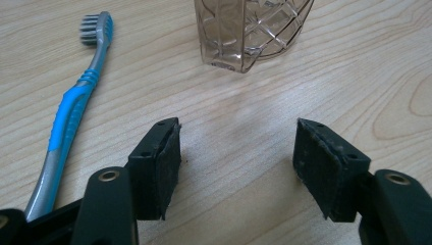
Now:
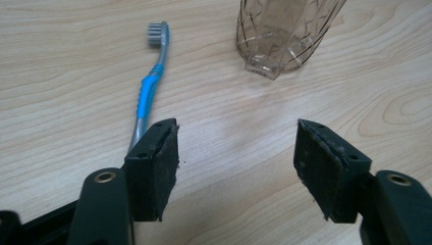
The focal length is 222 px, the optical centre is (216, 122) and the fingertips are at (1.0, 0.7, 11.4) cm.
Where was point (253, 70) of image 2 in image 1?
[213, 64]
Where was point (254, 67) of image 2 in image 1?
[215, 59]
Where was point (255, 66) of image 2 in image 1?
[217, 58]
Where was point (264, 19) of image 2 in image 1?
out of view
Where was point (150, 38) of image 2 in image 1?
[83, 35]
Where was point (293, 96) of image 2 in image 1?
[278, 91]
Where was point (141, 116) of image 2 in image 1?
[54, 148]
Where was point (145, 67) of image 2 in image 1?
[79, 75]
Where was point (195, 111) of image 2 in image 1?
[138, 129]
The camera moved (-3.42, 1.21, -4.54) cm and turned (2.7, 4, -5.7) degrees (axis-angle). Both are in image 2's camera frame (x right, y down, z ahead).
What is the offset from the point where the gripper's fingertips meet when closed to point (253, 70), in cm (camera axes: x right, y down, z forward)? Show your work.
Same point in image 1: (213, 64)
Lens distortion: small
Corrected for the turn = (213, 64) rotated by (-2.7, -4, 5.7) degrees = (203, 74)
Shift in x = 203 - 253 = -50 px
Pixels from centre = 203 - 216 = -13 px
Depth = (focal length * move right - pixels from centre * move ahead) / shift = (222 * (-3.42) - (-13) * (-4.54)) / (-50) = (-759.24 - 59.02) / (-50) = -818.26 / (-50) = 16.4 cm
Right of the camera = (x - centre x) * depth / focal length = (253 - 216) * 16.4 / 222 = 2.7 cm
Down from the camera = (y - centre y) * depth / focal length = (70 - 122) * 16.4 / 222 = -3.8 cm
From the fingertips = (right, down, depth) - fingertips = (2.7, -3.8, 16.4) - (1.0, 0.7, 11.4) = (1.7, -4.5, 5.0) cm
If I closed now, would that point be between the fingertips? no
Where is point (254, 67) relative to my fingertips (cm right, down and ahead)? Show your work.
Same point in image 1: (215, 59)
Lens distortion: small
Corrected for the turn = (215, 59) rotated by (-2.7, -4, 5.7) degrees = (205, 69)
Shift in x = 205 - 254 = -49 px
Pixels from centre = 205 - 216 = -11 px
Depth = (focal length * move right - pixels from centre * move ahead) / shift = (222 * (-3.42) - (-11) * (-4.54)) / (-49) = (-759.24 - 49.94) / (-49) = -809.18 / (-49) = 16.5 cm
Right of the camera = (x - centre x) * depth / focal length = (254 - 216) * 16.5 / 222 = 2.8 cm
Down from the camera = (y - centre y) * depth / focal length = (67 - 122) * 16.5 / 222 = -4.1 cm
From the fingertips = (right, down, depth) - fingertips = (2.8, -4.1, 16.5) - (1.0, 0.7, 11.4) = (1.8, -4.8, 5.1) cm
If I closed now, would that point be between the fingertips? no
